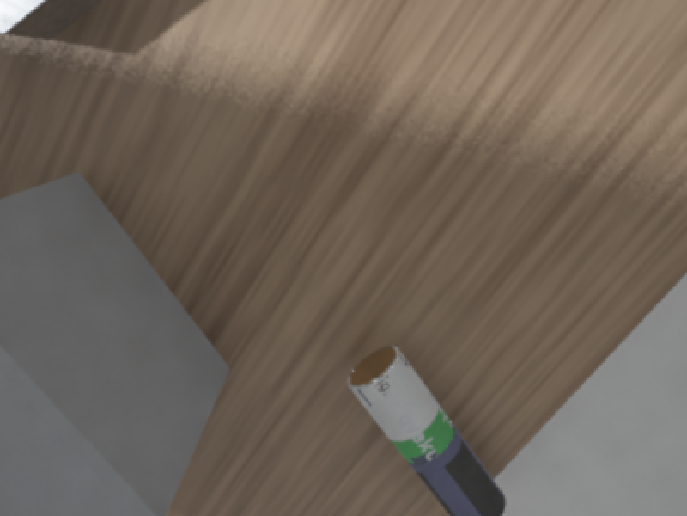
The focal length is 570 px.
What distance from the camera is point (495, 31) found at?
11.5cm

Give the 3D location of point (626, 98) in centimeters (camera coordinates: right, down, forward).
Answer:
(5.7, -3.1, 11.8)

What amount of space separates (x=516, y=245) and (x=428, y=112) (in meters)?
0.04

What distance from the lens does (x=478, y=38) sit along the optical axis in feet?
0.38

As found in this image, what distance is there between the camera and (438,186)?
12.4cm

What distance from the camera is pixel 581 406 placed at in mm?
142

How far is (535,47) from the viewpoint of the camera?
116 millimetres

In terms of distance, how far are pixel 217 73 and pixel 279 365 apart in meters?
0.07

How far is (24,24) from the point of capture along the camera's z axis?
0.340 ft

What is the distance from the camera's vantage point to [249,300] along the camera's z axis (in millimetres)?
133

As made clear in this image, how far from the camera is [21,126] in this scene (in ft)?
0.40

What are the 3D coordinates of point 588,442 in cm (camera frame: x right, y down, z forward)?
(6.4, 4.8, 14.5)

